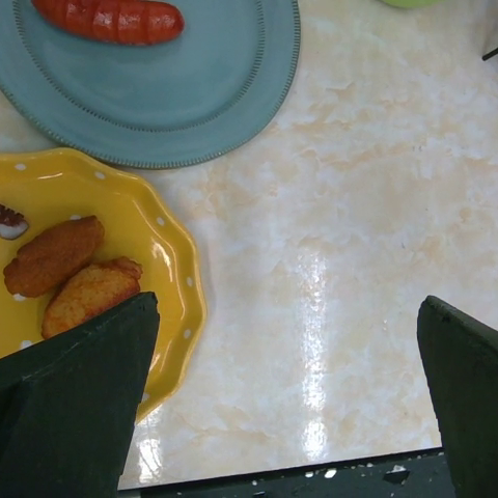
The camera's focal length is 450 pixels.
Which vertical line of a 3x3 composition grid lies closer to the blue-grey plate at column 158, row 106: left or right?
left
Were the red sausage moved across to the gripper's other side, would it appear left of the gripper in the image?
no
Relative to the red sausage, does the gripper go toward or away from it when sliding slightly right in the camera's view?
away from
